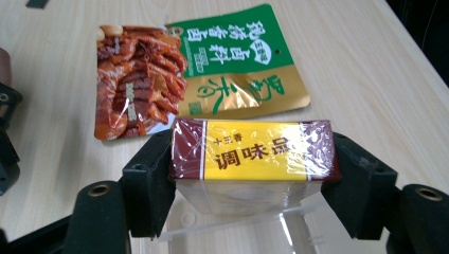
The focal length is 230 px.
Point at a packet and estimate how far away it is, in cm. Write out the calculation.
Location: (204, 68)
Edges: (97, 83), (291, 58)
Size in the image = √((291 - 97)² + (83 - 58)²) = 196 px
Actual size ≈ 23.0 cm
Depth = focal length · actual size / size in the image = 230 · 23.0 / 196 = 27.0 cm
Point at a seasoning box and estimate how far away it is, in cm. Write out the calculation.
Location: (251, 166)
Edges: (172, 165), (338, 168)
Size in the image = √((338 - 172)² + (168 - 165)²) = 166 px
Actual size ≈ 5.7 cm
Depth = focal length · actual size / size in the image = 230 · 5.7 / 166 = 7.9 cm
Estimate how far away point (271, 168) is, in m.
0.078
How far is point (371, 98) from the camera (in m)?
0.281
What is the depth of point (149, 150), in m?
0.077
